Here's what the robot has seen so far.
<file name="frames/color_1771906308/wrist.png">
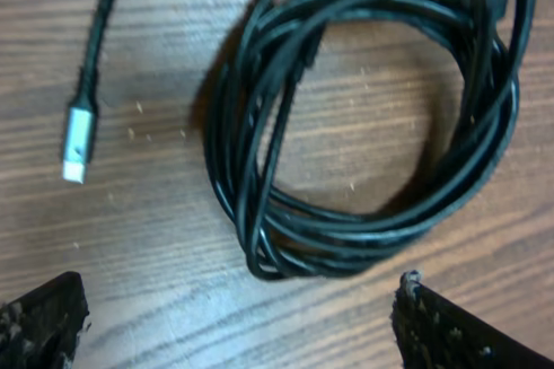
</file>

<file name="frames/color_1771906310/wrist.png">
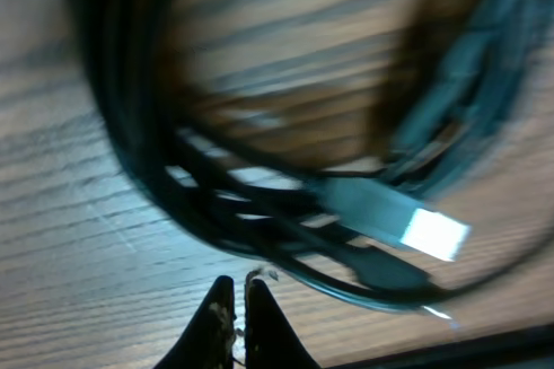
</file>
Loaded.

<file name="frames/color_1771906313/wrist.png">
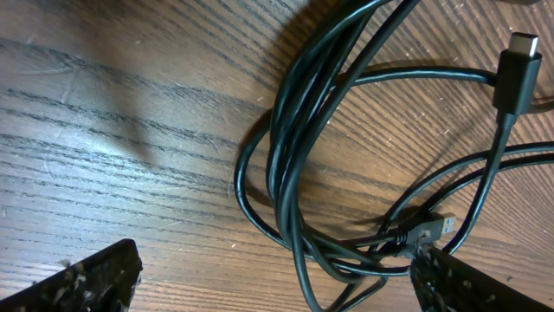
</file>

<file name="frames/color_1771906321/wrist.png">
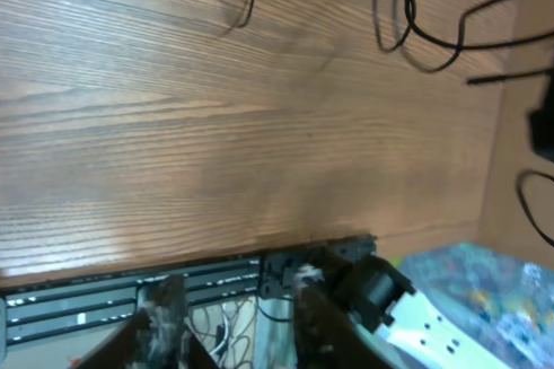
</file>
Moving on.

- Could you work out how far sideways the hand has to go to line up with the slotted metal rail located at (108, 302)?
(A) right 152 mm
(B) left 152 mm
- (B)
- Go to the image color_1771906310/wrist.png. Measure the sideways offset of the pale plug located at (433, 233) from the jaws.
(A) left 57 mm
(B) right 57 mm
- (B)
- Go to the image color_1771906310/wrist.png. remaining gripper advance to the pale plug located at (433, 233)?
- 18 mm
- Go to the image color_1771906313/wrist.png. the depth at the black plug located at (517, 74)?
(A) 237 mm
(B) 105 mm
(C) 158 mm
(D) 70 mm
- (B)
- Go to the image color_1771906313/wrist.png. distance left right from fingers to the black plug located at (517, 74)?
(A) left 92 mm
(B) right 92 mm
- (B)
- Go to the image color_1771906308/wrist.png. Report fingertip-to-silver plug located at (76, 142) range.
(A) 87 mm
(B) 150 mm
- (A)
